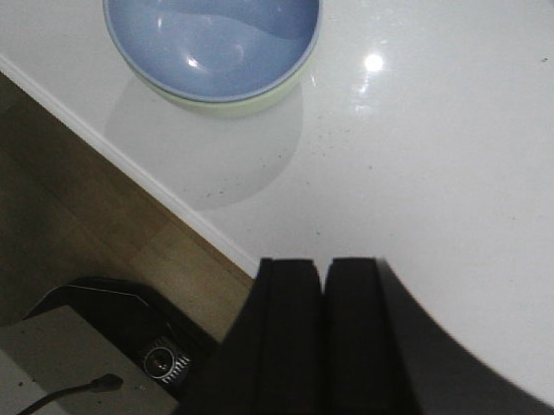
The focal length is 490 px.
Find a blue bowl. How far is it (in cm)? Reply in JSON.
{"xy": [213, 13], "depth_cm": 36.7}
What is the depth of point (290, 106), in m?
0.371
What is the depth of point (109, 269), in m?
1.091
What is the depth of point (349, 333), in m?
0.088
